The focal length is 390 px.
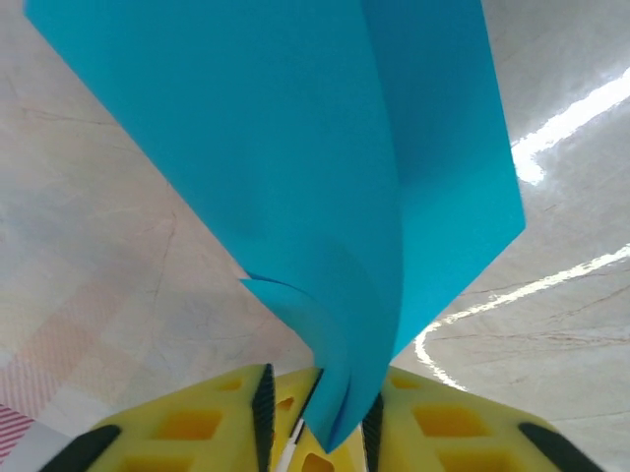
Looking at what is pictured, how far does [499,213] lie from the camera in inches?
3.89

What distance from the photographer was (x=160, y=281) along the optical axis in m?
0.18

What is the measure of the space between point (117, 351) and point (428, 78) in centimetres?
25.9

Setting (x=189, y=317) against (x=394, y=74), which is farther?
(x=189, y=317)

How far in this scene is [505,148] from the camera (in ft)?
0.29

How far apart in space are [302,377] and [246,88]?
0.324 feet

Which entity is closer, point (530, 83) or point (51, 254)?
point (530, 83)

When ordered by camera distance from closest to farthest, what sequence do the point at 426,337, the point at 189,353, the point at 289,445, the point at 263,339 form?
the point at 289,445 → the point at 426,337 → the point at 263,339 → the point at 189,353

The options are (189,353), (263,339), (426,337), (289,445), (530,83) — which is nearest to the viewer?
(530,83)

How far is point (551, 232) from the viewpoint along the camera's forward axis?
0.10 m

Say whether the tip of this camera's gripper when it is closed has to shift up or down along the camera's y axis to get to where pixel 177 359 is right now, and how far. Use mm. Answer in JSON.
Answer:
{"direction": "down", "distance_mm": 40}

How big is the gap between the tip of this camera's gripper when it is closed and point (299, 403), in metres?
0.04

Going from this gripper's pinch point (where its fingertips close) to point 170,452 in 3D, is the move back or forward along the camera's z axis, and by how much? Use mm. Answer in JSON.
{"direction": "back", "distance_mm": 34}

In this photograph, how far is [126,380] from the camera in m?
0.30

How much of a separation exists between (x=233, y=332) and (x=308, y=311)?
0.216 ft

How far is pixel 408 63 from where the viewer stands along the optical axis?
0.08 m

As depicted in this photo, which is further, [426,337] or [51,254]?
[51,254]

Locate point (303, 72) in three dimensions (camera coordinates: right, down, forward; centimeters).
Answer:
(-0.1, -3.6, 8.4)

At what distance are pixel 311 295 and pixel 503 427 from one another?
0.267 ft

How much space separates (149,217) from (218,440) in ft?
0.35

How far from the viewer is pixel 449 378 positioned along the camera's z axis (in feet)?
0.54

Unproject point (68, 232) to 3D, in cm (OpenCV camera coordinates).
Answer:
(-10.9, -0.2, 17.2)

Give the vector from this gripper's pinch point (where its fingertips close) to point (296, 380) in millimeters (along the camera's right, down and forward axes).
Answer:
(-6, 16, 45)

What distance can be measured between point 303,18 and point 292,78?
0.01 m

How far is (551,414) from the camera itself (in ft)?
0.53

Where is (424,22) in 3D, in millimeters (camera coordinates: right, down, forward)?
(22, -42, 74)

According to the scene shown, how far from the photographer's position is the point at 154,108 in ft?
0.34
